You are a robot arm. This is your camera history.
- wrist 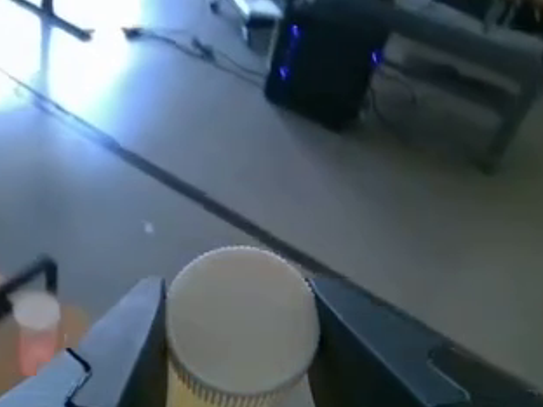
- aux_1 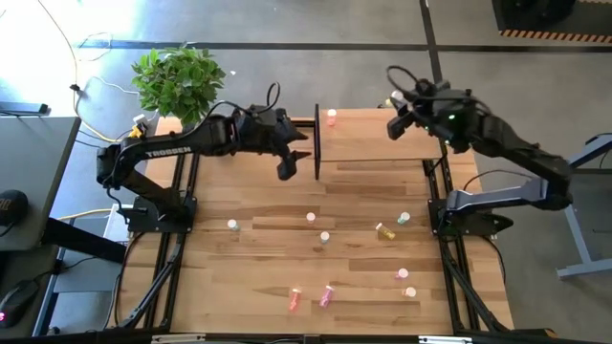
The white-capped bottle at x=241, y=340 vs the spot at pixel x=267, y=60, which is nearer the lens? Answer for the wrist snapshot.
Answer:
The white-capped bottle at x=241, y=340.
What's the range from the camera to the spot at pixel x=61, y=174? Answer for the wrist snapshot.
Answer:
207 cm.
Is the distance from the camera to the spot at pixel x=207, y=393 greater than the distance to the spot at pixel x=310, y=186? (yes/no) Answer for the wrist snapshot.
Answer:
No.
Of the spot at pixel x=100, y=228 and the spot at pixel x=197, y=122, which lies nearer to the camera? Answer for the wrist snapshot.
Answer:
The spot at pixel x=100, y=228.
